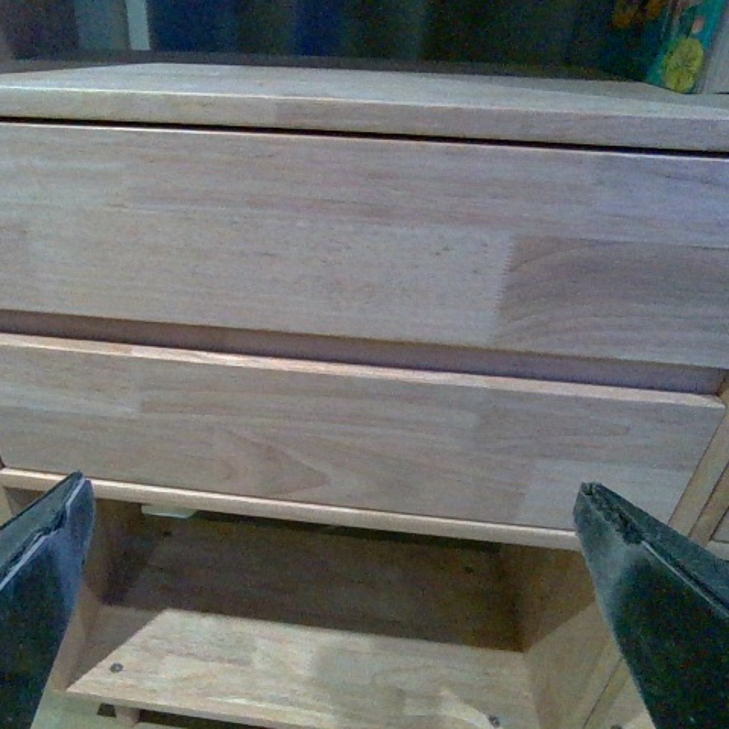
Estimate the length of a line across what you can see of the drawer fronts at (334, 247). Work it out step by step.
Actual size ≈ 12.3 cm
Edges: (330, 334), (341, 138)
Size in pixels = √((341 - 330)² + (334 - 138)²) = 196 px
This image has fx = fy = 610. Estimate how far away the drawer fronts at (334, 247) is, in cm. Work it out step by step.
Distance from the camera = focal length × actual size / size in pixels = 610 × 12.3 / 196 = 38.3 cm
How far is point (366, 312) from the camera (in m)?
0.393
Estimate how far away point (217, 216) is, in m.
0.370
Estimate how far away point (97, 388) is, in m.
0.453
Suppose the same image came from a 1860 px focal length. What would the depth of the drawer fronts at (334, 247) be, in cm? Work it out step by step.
Distance from the camera = focal length × actual size / size in pixels = 1860 × 12.3 / 196 = 116.7 cm
